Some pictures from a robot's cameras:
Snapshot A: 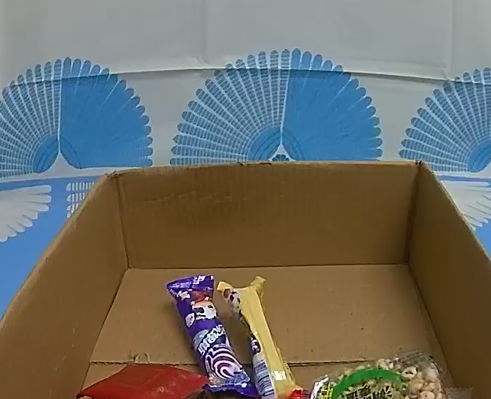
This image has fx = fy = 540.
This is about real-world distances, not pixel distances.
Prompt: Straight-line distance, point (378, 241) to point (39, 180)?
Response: I'd say 48.3cm.

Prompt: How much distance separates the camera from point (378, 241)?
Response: 46.9cm from the camera.

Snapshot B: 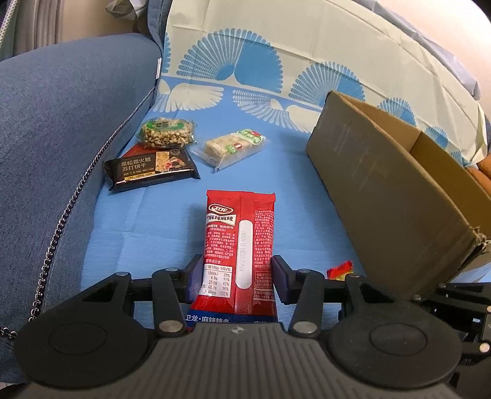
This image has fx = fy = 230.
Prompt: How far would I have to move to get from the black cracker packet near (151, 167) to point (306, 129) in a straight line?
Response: Somewhere around 39.2cm.

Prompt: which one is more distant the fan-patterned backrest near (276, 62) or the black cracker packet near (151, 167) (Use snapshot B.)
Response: The farther one is the fan-patterned backrest.

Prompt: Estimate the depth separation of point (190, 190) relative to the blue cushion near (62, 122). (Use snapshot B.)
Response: It's 13.2cm farther away.

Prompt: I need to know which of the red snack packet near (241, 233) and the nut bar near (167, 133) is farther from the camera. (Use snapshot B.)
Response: The nut bar is deeper.

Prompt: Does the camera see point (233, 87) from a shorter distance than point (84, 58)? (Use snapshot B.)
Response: No.

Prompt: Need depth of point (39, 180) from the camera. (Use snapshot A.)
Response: Estimated at 72.1cm.

